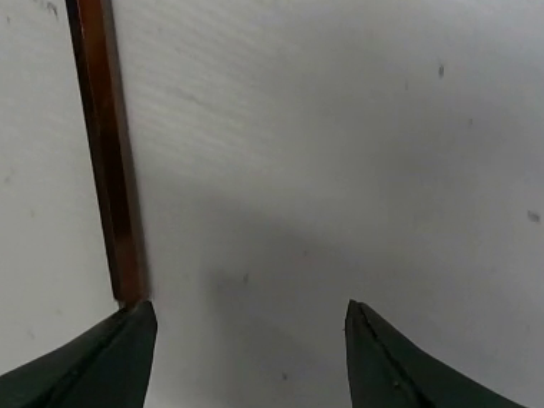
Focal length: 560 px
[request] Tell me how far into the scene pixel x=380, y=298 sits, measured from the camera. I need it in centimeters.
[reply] Around 18.3 cm.
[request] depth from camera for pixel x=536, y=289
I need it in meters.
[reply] Around 0.175 m.
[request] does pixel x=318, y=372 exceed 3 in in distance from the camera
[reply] Yes.
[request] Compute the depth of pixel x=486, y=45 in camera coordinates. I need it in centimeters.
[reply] Around 15.2 cm.
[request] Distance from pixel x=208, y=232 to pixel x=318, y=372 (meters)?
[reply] Around 0.065 m.
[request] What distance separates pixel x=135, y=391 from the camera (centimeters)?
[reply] Around 12.9 cm.
